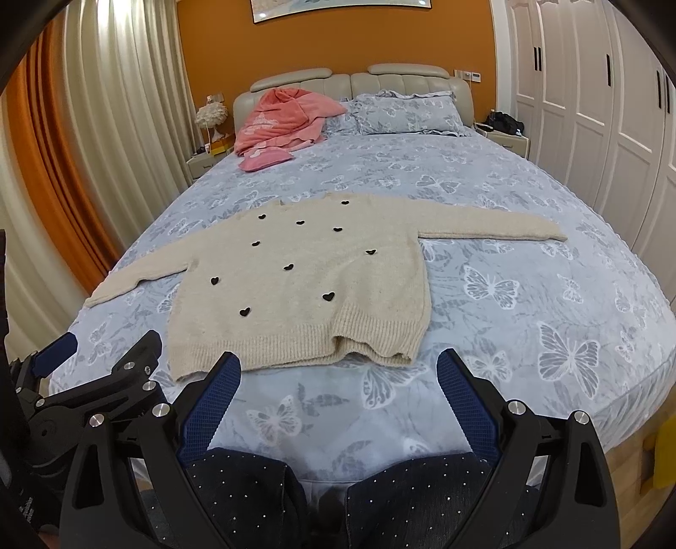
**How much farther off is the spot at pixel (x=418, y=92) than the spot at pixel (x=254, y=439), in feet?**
3.8

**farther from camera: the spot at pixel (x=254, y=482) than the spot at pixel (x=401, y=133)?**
No.

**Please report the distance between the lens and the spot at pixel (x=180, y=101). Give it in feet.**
5.1

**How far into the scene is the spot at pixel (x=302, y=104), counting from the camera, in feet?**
4.4

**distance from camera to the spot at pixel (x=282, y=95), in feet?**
4.5

